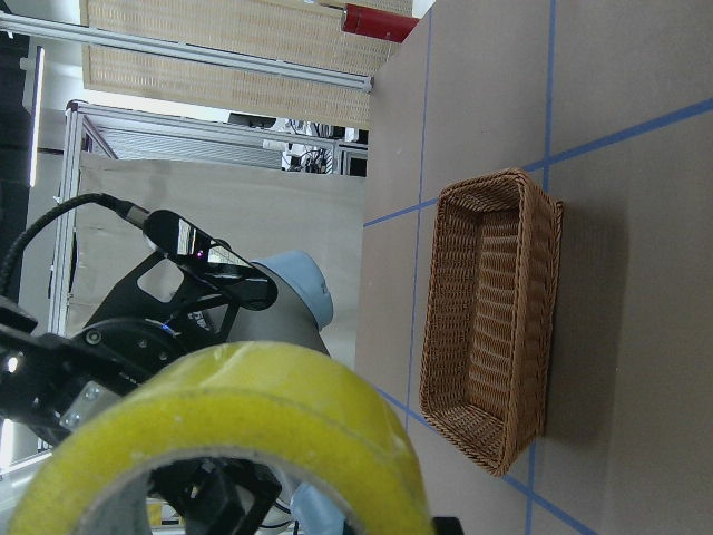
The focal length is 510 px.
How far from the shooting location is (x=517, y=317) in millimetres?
551

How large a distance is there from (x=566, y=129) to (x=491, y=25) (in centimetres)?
28.1

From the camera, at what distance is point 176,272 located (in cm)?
31.6

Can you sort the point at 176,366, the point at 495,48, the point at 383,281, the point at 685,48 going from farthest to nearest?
the point at 383,281 → the point at 495,48 → the point at 685,48 → the point at 176,366

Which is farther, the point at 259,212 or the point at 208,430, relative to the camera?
the point at 259,212

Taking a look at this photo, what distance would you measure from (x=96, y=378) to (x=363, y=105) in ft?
5.810

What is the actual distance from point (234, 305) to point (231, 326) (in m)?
0.017

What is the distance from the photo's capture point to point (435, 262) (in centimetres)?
76.8

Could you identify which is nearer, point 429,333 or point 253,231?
point 429,333

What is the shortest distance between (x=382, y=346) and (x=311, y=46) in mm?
1109

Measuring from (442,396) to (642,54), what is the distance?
0.502 metres

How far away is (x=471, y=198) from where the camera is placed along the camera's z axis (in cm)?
71.0

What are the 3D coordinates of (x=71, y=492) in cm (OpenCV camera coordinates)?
(-5.6, 4.4, 10.0)

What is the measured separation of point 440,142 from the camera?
93.8 cm

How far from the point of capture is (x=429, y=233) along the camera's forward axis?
3.167 feet

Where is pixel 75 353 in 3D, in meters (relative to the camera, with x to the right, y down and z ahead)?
(-0.137, 0.043, 0.249)

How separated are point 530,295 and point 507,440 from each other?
160mm

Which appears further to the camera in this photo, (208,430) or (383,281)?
(383,281)

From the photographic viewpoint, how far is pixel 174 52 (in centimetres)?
126.3

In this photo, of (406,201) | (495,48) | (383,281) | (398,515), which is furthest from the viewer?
(383,281)

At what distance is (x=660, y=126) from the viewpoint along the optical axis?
46.5 cm

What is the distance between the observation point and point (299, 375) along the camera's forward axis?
0.391 feet

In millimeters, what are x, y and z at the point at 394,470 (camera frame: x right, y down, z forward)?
(8, 41, 103)
